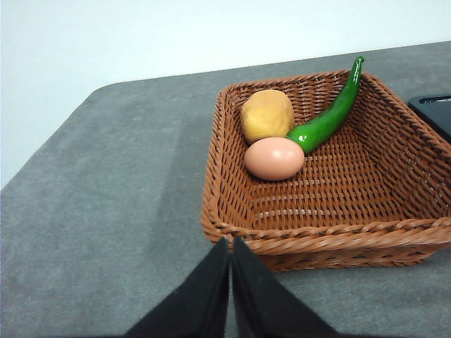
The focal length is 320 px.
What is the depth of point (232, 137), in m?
0.336
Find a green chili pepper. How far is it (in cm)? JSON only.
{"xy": [328, 116], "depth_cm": 36.9}
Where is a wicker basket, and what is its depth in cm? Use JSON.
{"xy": [331, 211], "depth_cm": 28.7}
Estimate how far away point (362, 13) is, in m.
0.658
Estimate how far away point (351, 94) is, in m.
0.390
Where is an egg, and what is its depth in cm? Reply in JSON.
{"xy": [274, 158], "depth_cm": 30.5}
